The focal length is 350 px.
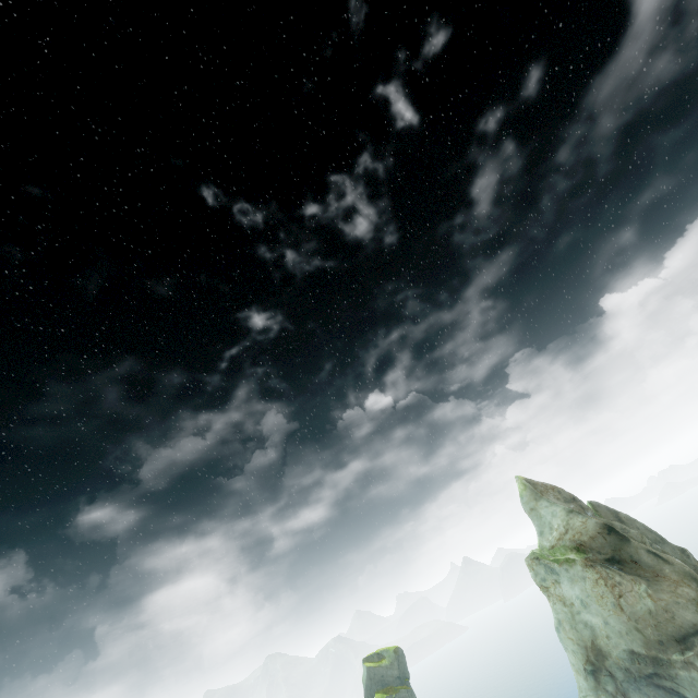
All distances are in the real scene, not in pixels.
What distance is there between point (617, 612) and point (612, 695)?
604cm

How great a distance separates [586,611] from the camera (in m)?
30.1

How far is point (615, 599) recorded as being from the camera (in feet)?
95.1

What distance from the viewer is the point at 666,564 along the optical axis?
2953cm

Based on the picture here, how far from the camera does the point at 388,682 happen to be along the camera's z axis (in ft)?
171

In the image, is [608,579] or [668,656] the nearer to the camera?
[668,656]

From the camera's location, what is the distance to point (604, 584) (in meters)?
29.9

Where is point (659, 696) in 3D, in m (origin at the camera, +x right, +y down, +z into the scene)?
(23.17, 25.94, 26.06)

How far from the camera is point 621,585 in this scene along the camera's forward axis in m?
29.3

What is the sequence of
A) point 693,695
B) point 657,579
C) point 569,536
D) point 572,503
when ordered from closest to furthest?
point 693,695 → point 657,579 → point 569,536 → point 572,503

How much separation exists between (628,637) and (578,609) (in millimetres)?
3595

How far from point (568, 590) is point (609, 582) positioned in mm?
3498

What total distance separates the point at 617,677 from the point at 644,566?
8748mm

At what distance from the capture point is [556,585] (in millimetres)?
32500

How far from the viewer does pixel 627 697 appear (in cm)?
2705

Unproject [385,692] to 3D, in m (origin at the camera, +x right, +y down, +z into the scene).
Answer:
(5.36, 50.34, 51.22)

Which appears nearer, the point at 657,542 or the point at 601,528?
the point at 601,528

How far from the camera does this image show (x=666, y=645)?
86.8 ft

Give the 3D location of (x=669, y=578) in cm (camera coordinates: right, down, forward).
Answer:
(2640, 1893, 2878)

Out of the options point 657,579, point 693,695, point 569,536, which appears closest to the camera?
point 693,695

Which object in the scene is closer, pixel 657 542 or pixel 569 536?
pixel 569 536

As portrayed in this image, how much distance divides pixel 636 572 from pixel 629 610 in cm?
333

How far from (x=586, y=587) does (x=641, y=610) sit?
3.78 meters
